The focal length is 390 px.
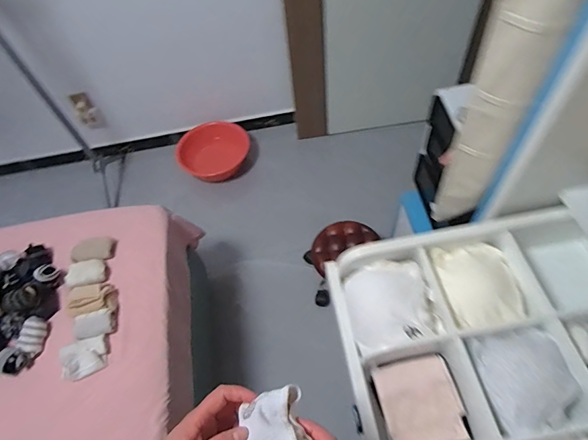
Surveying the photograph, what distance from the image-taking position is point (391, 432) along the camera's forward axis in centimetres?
52.9

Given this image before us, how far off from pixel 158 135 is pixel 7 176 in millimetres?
911

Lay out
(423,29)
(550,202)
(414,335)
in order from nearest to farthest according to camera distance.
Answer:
(414,335) < (550,202) < (423,29)

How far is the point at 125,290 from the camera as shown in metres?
1.083

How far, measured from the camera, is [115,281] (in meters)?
1.098

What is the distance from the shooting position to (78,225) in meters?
1.263

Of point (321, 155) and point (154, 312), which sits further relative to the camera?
point (321, 155)

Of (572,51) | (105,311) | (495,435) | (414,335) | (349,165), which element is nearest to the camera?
(572,51)

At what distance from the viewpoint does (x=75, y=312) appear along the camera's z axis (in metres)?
1.021

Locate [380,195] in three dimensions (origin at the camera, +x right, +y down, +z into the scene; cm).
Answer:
(40.3, -11.4, 182.7)

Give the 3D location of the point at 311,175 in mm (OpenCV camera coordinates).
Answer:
(90, -227, 2004)

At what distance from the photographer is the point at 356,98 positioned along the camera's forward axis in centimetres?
193.4

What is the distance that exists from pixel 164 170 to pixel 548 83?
1832mm

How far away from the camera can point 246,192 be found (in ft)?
6.565

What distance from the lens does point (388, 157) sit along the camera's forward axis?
1878 millimetres

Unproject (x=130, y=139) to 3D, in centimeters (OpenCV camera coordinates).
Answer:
(-90.3, -44.3, 217.7)

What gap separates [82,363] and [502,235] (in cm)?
96.3

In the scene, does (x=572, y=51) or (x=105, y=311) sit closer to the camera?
(x=572, y=51)

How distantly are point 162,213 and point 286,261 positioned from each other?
68.1 cm

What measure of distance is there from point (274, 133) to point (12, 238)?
127.5 cm

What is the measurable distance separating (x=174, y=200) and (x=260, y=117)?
2.107 ft

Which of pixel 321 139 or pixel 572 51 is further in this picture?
pixel 321 139

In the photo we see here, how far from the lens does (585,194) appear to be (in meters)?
0.600
